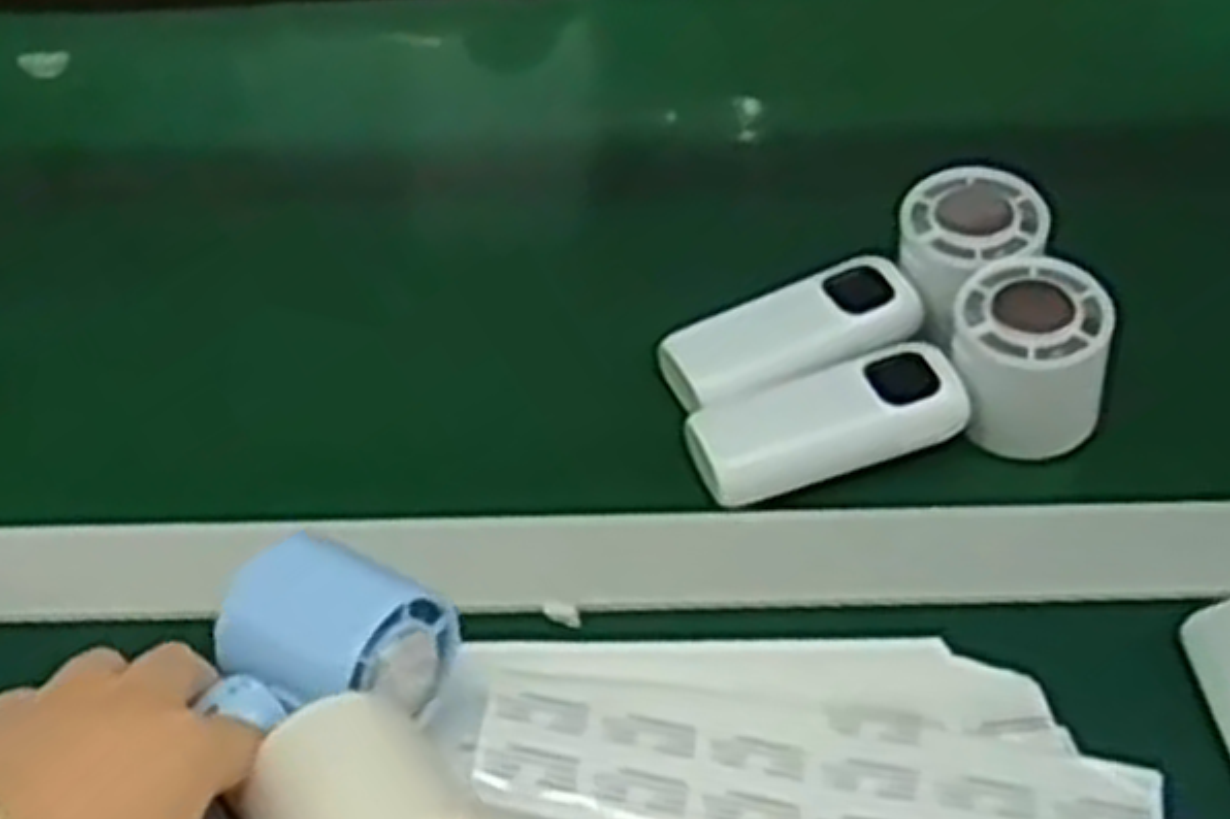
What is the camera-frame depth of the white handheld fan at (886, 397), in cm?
61.2
